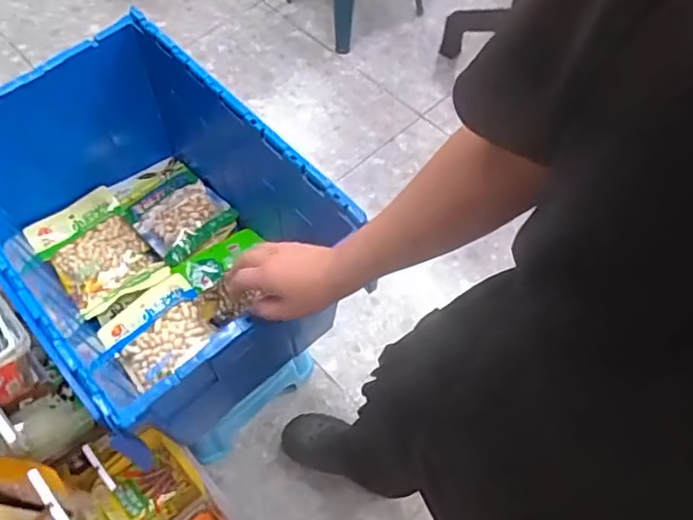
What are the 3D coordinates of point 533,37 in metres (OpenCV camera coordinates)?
(0.120, -0.143, 0.396)

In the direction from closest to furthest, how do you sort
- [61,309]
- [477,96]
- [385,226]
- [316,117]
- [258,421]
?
[477,96], [385,226], [61,309], [258,421], [316,117]

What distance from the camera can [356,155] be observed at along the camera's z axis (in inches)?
69.28

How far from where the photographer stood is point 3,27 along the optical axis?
1879 mm

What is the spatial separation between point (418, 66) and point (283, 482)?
4.227 feet

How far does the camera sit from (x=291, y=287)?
0.661m

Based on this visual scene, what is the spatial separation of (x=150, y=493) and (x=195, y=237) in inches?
19.80

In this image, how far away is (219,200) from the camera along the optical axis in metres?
1.122

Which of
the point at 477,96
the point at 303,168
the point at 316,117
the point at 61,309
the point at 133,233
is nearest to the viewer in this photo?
the point at 477,96

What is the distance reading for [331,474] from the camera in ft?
4.421

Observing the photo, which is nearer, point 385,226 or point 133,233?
point 385,226

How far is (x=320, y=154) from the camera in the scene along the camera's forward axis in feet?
5.793

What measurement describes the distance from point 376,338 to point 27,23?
1511 millimetres

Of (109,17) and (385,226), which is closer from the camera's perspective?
(385,226)

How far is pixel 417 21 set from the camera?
6.497ft

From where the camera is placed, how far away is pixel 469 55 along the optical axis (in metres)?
1.860

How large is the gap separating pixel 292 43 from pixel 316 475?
1344mm

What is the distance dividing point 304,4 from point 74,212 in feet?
4.208

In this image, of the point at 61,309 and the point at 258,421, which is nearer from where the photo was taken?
the point at 61,309

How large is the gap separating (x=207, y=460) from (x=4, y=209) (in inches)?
27.39

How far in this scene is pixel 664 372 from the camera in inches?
15.96

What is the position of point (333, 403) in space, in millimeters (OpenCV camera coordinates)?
(-30, 334, 1394)

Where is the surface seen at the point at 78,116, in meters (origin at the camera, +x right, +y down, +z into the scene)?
(-0.466, -0.250, 1.025)
